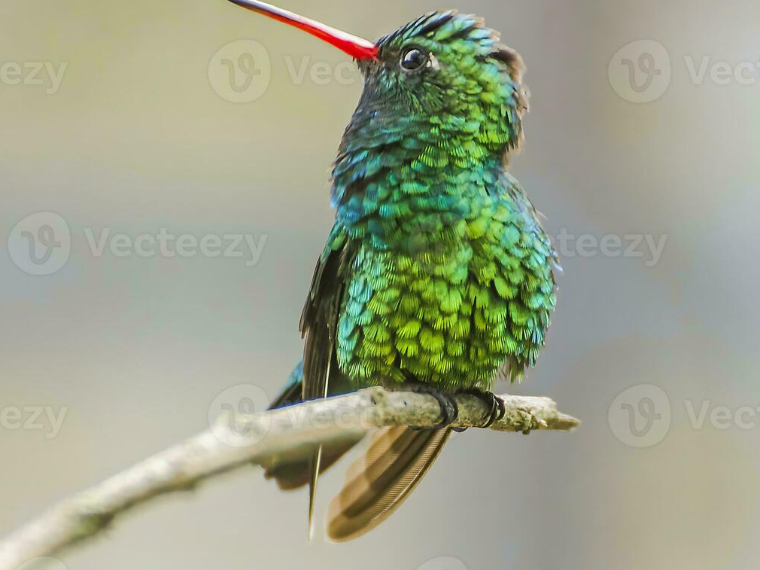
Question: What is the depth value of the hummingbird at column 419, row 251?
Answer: About 138 mm

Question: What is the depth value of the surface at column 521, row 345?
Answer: About 139 mm

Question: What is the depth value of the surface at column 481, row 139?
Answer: About 136 mm

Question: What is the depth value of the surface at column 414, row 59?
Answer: About 135 mm

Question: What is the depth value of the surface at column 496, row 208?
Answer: About 137 mm

